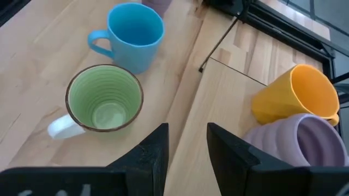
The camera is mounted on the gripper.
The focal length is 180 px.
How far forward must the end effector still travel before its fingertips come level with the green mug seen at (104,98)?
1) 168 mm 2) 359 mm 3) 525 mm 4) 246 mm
1)
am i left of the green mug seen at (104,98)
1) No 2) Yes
1)
